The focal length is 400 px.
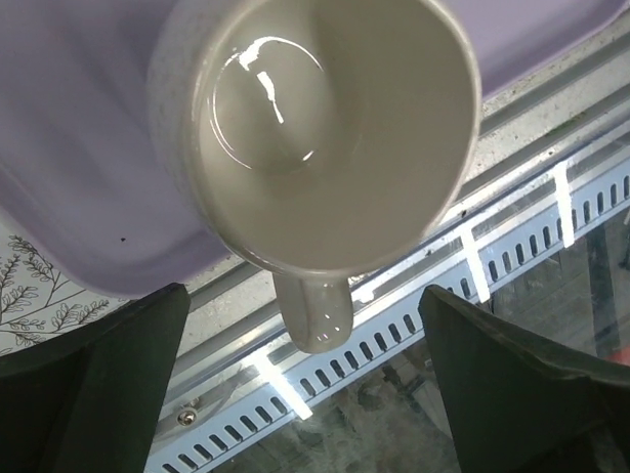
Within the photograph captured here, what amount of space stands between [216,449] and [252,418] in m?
0.03

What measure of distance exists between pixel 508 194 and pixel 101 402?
233mm

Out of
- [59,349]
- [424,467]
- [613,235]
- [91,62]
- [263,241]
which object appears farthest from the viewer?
[424,467]

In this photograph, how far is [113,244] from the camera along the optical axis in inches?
6.87

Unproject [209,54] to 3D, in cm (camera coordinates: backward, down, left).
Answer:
(-8.1, -3.7, 2.1)

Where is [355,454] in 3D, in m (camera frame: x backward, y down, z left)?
(-0.293, 0.163, -0.031)

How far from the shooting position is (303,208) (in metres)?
0.14

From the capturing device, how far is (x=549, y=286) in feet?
0.94

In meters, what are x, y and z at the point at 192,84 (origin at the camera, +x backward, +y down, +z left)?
(-0.083, -0.032, 0.026)

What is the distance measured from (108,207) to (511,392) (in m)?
0.16

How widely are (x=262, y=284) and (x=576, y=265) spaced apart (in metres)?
0.23

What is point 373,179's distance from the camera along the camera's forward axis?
0.14m

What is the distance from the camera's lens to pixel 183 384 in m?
0.22

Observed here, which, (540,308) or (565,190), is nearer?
(565,190)

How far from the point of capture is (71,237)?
16.7cm

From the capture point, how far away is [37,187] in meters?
0.16

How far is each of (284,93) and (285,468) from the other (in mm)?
247

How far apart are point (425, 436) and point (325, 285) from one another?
0.25m

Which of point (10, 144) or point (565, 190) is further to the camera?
point (565, 190)

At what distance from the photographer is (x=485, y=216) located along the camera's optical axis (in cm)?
24.1

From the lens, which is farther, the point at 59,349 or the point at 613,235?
the point at 613,235

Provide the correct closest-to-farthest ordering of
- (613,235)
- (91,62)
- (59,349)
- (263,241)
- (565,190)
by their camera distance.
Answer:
(59,349), (263,241), (91,62), (565,190), (613,235)

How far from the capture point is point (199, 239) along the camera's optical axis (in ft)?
0.61
